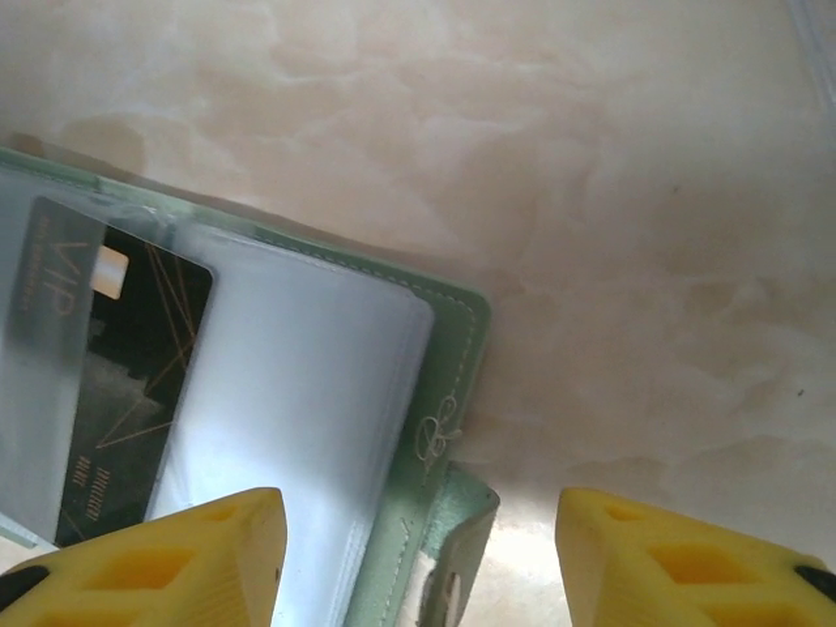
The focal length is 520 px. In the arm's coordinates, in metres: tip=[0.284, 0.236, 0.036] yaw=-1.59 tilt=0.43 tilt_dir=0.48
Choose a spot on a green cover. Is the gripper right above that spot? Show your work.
Green cover: at (419, 476)
Going straight down, the gripper lands at: (445, 460)
Gap right in the image ≈ -0.007 m
Gap up in the image ≈ -0.004 m
Image right, in the arm's axes = (cos(yaw), sin(yaw)) = (cos(-1.59), sin(-1.59)) = (-0.019, -1.000)
Image up, in the arm's axes = (-sin(yaw), cos(yaw)) = (1.000, -0.019)
Move = gap right · image right + gap up · image up = -0.007 · (-0.019, -1.000) + (-0.004) · (1.000, -0.019) = (-0.004, 0.007) m
New position = tip + move = (0.284, 0.236) + (-0.004, 0.007) = (0.280, 0.243) m
Length of the move = √((-0.004)² + 0.007²) = 0.008 m
Lined up (within 0.02 m)? 0.008 < 0.02, so yes
